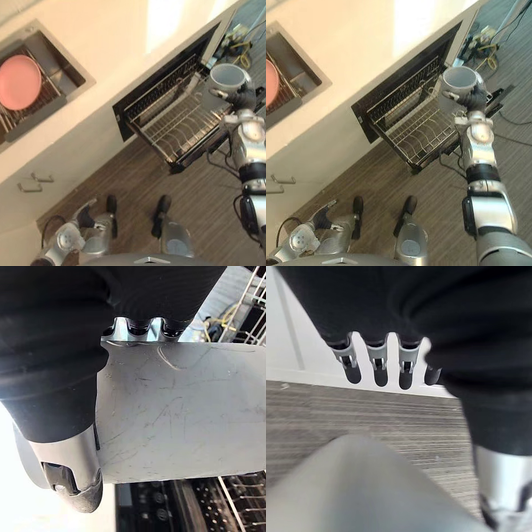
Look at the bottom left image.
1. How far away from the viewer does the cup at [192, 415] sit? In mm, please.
Approx. 85 mm
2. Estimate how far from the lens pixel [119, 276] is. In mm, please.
Approx. 52 mm
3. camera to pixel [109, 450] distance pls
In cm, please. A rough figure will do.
Approx. 8 cm
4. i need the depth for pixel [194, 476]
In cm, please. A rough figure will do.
Approx. 10 cm
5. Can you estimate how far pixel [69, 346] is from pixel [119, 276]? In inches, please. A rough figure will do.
Approx. 1 in
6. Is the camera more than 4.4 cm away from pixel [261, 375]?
Yes
